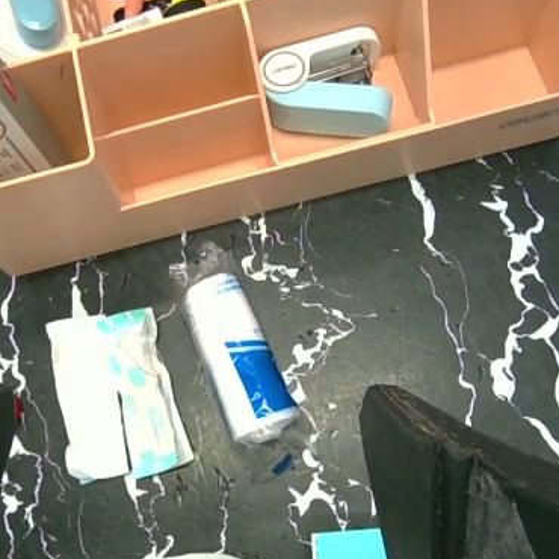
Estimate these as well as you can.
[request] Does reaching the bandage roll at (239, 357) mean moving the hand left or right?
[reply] It's right for the bandage roll at (239, 357).
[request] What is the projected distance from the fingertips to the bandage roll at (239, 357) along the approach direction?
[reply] Approx. 0.087m.
